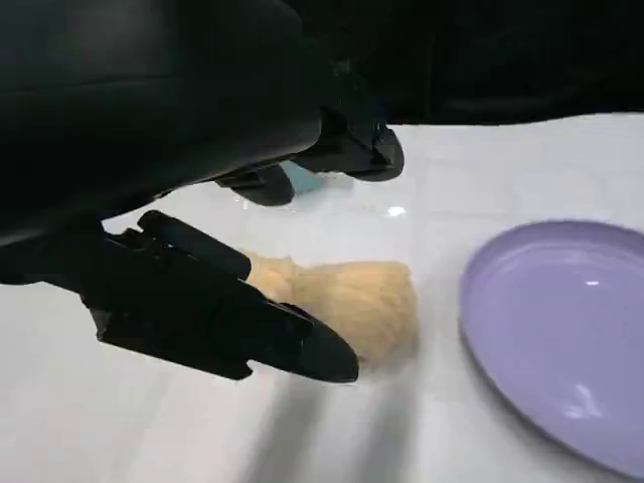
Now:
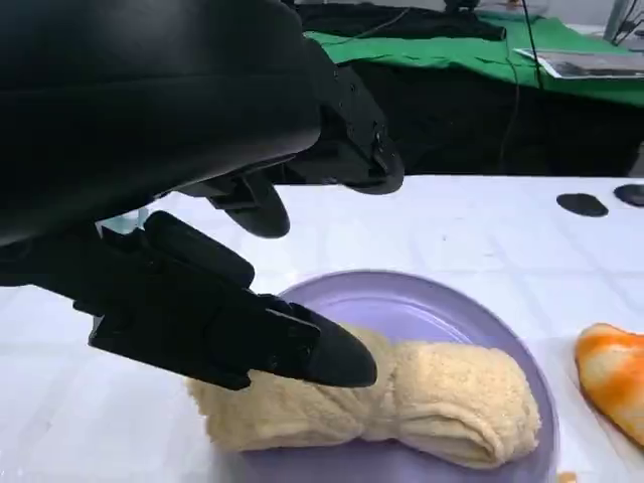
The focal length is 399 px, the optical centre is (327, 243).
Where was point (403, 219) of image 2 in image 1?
[595, 165]
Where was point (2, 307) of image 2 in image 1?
[240, 235]
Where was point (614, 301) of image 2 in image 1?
out of view
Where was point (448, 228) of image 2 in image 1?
out of view
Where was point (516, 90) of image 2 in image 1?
out of view
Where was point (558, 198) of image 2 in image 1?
out of view
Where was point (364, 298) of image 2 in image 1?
[572, 247]
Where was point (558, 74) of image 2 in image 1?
out of view
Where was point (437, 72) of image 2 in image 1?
out of view
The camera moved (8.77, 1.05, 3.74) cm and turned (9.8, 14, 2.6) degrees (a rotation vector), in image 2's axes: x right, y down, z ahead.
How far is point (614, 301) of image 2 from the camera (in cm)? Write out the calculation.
In image 1: out of view, so can't triangulate
Estimated depth ≈ 33.5 cm
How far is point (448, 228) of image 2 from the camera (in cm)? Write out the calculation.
In image 1: out of view, so can't triangulate
Estimated depth ≈ 42.8 cm
